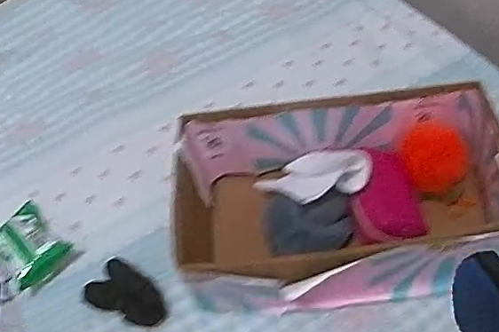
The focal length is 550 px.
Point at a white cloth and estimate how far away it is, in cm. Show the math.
Pixel: (322, 170)
Edges: (256, 189), (372, 164)
Size in the image = sqrt((372 - 256)^2 + (189 - 164)^2) = 119 px
True size: about 11.6 cm
Distance = focal length * true size / size in the image = 550 * 11.6 / 119 = 53.6 cm
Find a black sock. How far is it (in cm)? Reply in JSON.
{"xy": [124, 290], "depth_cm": 51.0}
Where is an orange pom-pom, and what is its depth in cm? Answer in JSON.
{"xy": [432, 157], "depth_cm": 50.9}
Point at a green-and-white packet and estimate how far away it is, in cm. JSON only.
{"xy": [26, 249], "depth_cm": 54.9}
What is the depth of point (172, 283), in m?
0.528
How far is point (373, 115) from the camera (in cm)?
53.6
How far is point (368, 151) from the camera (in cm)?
54.0
